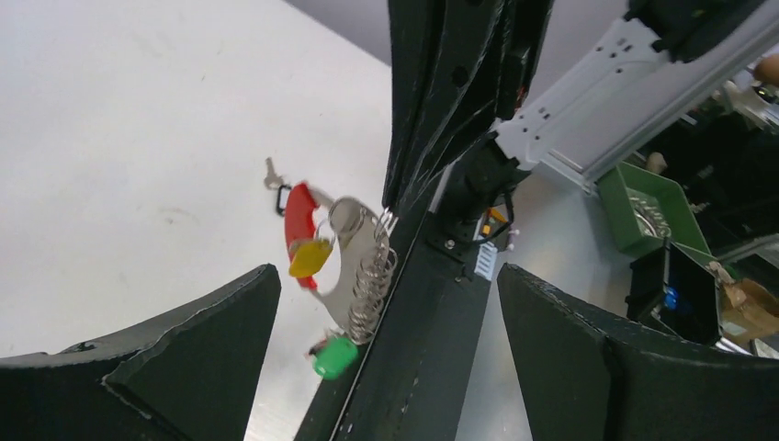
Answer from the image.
(1) Which horizontal direction does the yellow tag at (310,258) take toward the black box at (684,294) in this image, right or left?
Solution: Right
(2) Toward the black box at (684,294): does the yellow tag at (310,258) go closer to the camera or farther from the camera?
Solution: Farther
(3) From this view, does the yellow tag at (310,258) appear narrower than 0.9 centimeters? (yes/no)
Solution: No
